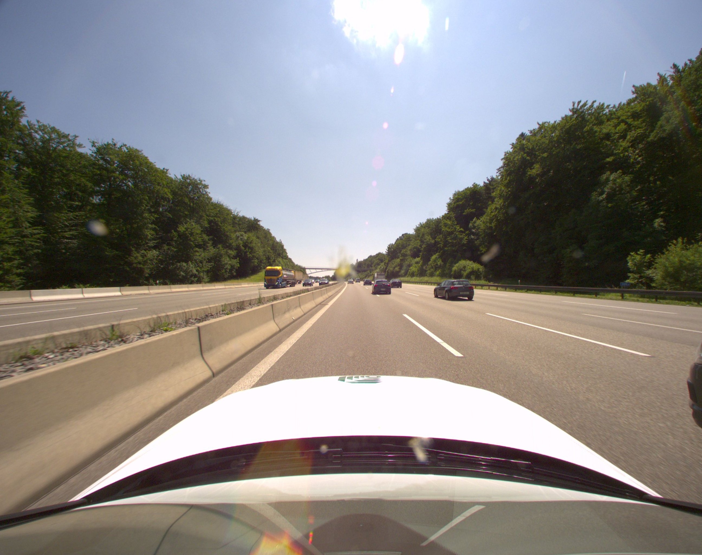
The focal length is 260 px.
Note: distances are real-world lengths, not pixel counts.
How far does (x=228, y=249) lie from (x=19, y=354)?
257 feet

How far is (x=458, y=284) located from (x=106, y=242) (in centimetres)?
6124

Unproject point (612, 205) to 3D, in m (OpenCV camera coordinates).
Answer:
(28.70, -7.79, 29.39)

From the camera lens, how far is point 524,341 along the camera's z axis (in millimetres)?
6125

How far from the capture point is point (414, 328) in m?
8.01

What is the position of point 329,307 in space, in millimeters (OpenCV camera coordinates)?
(-1407, 1671, 13880)

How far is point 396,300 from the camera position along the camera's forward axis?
18.2m

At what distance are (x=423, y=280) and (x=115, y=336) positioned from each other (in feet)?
258

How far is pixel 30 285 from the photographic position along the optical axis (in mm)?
5321

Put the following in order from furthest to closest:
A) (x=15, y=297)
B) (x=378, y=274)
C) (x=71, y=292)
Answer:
(x=378, y=274) > (x=71, y=292) > (x=15, y=297)

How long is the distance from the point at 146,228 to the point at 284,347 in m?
70.2

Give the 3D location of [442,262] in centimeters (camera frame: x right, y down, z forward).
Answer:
(2585, -406, 7854)

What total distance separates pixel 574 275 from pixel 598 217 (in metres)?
7.15

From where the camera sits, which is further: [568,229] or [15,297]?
[568,229]

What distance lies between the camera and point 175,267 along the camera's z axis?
176 feet

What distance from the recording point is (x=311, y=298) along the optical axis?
14.0 meters

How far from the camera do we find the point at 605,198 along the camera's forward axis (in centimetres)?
3038

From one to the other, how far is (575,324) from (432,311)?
201 inches

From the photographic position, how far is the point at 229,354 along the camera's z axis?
469 centimetres

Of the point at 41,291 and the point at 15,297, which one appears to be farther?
the point at 41,291

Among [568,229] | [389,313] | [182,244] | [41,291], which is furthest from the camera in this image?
[182,244]

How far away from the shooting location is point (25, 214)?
1584 inches
